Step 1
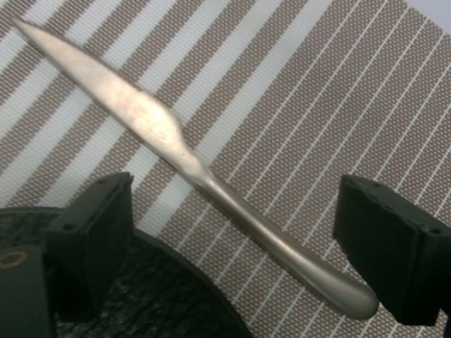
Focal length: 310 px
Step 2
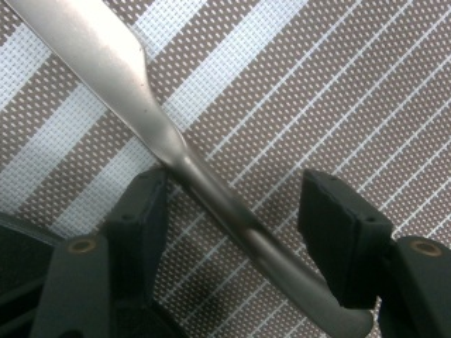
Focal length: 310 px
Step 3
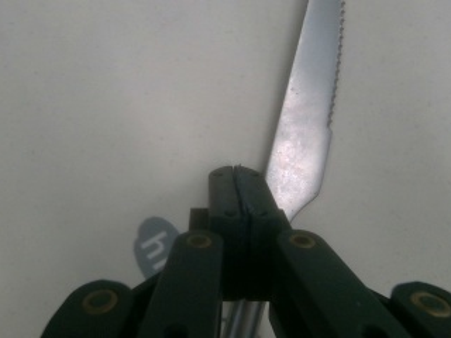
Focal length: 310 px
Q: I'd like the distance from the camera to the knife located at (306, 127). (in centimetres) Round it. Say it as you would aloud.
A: Twelve centimetres.
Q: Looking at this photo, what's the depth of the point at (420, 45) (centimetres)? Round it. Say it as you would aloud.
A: Twelve centimetres.
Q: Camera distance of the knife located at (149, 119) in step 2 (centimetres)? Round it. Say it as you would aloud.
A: Ten centimetres.
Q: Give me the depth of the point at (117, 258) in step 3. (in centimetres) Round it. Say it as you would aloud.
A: Eleven centimetres.
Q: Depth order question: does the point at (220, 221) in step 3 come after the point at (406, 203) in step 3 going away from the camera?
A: No.
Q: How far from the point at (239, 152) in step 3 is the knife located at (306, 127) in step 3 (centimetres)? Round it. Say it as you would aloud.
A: Three centimetres.
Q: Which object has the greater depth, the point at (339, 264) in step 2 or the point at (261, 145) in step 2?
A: The point at (261, 145) in step 2.
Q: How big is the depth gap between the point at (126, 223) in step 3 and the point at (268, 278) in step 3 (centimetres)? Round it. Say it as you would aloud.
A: Three centimetres.
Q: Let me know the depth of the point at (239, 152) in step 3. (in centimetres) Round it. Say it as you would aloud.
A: Eleven centimetres.
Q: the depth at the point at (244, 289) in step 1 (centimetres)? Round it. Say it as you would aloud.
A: Sixteen centimetres.
